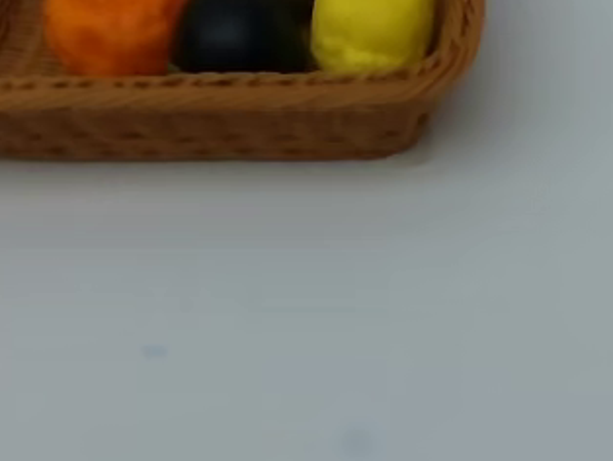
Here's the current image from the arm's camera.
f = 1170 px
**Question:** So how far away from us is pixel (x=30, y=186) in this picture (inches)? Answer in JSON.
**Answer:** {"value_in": 23.0}

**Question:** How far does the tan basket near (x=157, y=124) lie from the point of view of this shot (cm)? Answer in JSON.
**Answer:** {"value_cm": 54.3}

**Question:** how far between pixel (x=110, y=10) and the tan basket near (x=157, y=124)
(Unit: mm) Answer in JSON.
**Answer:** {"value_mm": 60}

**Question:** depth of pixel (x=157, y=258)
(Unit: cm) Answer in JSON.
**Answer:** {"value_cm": 53.5}

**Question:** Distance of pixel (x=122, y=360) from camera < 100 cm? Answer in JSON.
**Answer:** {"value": true}

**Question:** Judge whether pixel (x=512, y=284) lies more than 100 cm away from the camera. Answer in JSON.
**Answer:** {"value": false}

